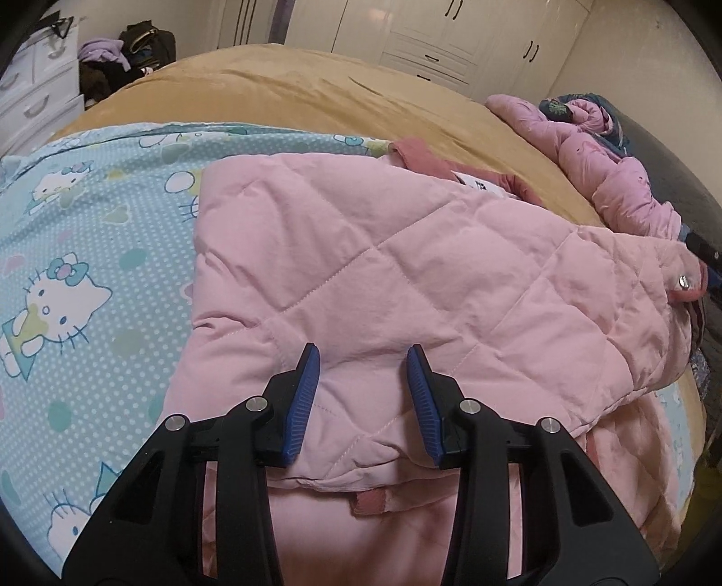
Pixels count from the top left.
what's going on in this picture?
a gripper with two black and blue fingers is reaching over a pink quilted garment laid out on a bed, with a cartoon cat print cloth under it and white cabinets in the background.
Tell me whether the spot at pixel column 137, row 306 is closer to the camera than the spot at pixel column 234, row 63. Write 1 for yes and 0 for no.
1
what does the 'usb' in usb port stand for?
universal serial bus
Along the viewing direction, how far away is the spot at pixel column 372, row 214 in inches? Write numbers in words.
six inches
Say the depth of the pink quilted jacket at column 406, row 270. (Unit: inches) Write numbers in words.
five inches
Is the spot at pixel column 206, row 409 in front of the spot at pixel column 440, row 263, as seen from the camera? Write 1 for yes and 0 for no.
1
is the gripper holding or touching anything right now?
its fingers are open and seem to be right at the quilted fabric, but they aren't clearly gripping it.
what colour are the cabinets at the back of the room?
white or off-white
